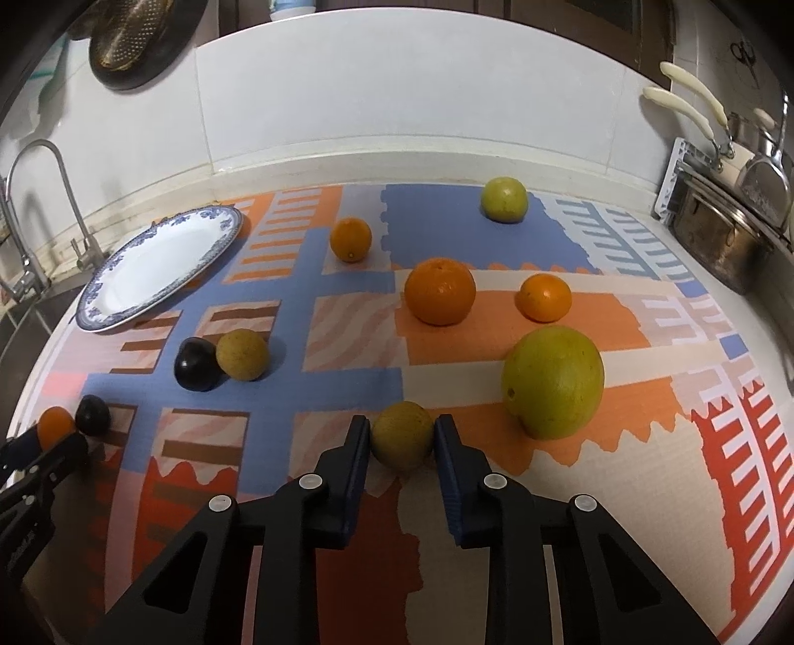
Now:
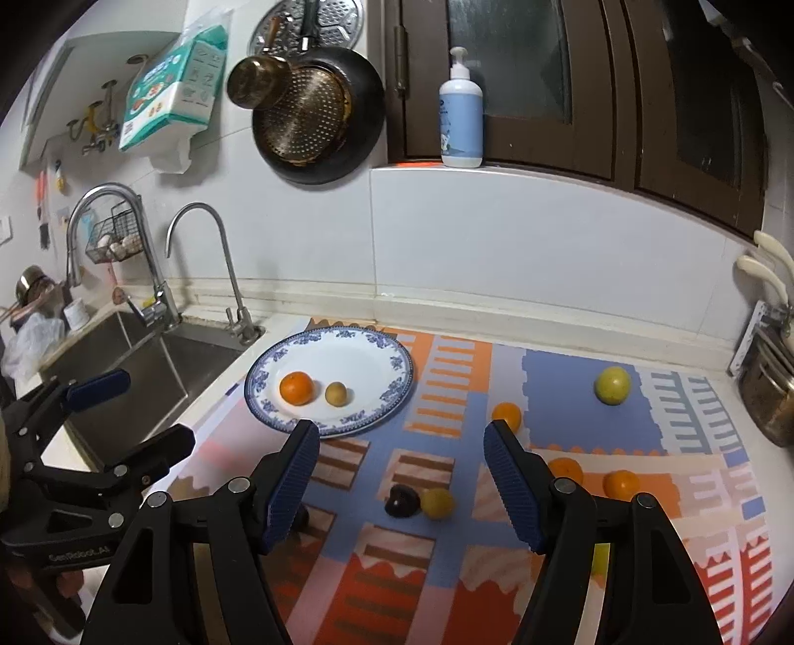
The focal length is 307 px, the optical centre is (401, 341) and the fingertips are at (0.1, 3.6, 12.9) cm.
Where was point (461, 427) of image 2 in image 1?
[293, 264]
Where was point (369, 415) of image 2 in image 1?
[182, 279]
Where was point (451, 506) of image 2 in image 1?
[267, 356]
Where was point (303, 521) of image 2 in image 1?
[105, 427]
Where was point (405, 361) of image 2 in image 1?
[234, 220]
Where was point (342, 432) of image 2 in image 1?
[149, 305]
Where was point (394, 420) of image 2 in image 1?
[213, 279]
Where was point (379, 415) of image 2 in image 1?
[191, 275]
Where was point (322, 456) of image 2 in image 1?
[131, 343]
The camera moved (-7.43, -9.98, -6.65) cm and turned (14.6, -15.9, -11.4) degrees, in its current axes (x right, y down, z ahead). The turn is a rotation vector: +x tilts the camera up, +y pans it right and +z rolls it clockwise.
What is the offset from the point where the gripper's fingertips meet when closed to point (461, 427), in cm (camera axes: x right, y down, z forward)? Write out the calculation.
Match in image 1: (293, 264)
Lens distortion: too large to triangulate
Depth by eye: about 31.2 cm
Right of the camera: about 6.4 cm
Down from the camera: about 9.1 cm
Offset = (right, down, depth) - fingertips = (6.4, 9.1, 31.2) - (0.1, 3.6, 12.9) = (6.3, 5.5, 18.3) cm
Between the fingers? no
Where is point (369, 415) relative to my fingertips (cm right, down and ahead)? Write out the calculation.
Match in image 1: (182, 279)
Lens distortion: too large to triangulate
Depth by eye: about 31.6 cm
Right of the camera: about -3.4 cm
Down from the camera: about 7.8 cm
Offset = (right, down, depth) - fingertips = (-3.4, 7.8, 31.6) - (0.1, 3.6, 12.9) = (-3.5, 4.2, 18.7) cm
Between the fingers? no
